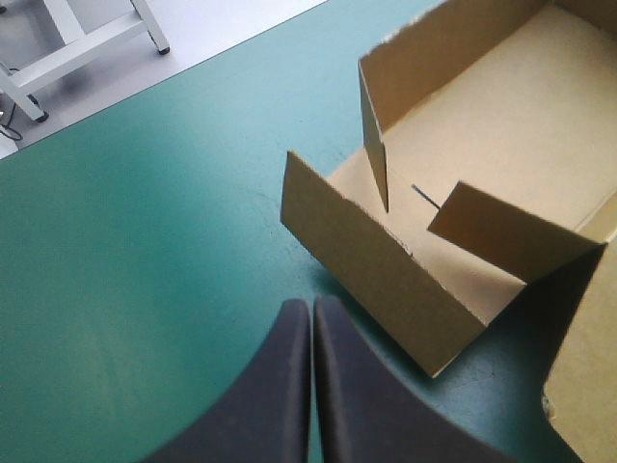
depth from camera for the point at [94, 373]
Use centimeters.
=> 43.1cm
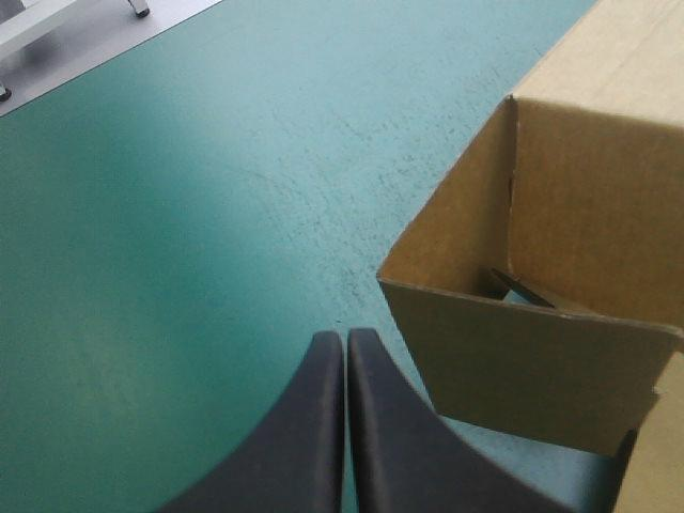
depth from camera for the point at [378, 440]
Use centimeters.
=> 7.4cm
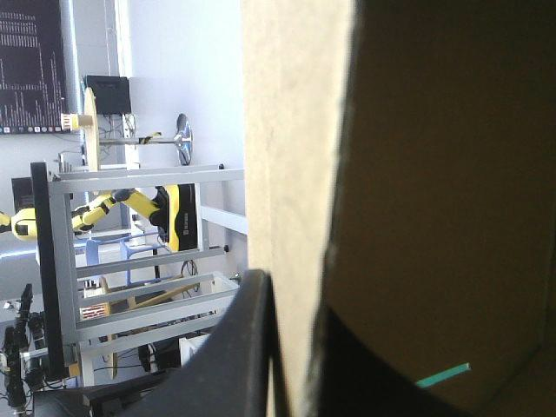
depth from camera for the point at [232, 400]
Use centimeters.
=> 6.2cm
